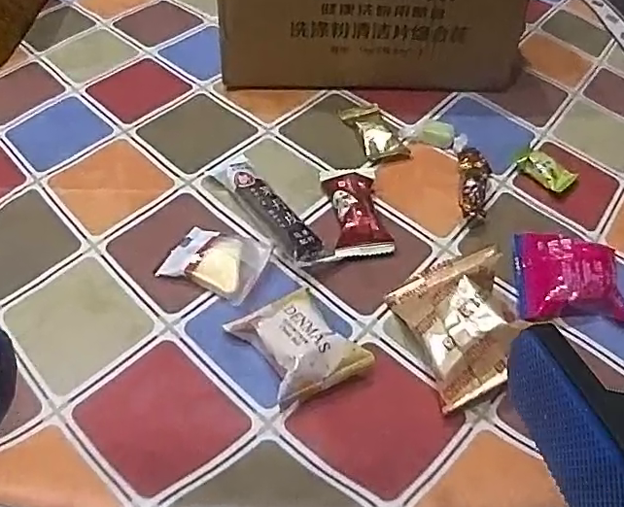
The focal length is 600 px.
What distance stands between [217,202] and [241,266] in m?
0.06

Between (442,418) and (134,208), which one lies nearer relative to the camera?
(442,418)

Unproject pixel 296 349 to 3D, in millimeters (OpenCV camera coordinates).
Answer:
(-7, 45, 278)

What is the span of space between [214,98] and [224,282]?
18.1 centimetres

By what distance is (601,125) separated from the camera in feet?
1.46

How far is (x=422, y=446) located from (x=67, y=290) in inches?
8.24

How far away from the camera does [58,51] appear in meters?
0.48

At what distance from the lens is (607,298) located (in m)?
0.31

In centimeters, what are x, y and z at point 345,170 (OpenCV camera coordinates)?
(2.2, -5.5, 39.6)

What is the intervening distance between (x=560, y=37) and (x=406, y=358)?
1.308 feet

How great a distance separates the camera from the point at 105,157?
396mm

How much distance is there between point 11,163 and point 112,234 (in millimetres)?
111

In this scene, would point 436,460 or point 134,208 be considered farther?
point 134,208

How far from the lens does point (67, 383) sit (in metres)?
0.29

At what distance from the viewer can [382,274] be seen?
0.34 meters

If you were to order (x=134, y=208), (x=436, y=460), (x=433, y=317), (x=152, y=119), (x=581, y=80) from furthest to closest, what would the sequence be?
1. (x=581, y=80)
2. (x=152, y=119)
3. (x=134, y=208)
4. (x=433, y=317)
5. (x=436, y=460)

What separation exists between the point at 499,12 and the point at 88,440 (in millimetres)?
387

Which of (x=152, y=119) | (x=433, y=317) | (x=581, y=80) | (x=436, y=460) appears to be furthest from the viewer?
(x=581, y=80)

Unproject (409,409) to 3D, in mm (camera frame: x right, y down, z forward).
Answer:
(49, 78, 290)

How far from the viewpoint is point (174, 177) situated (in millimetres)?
386

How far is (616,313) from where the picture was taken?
12.42 inches

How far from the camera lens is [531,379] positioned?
4.16 inches

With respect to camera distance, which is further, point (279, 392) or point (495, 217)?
point (495, 217)
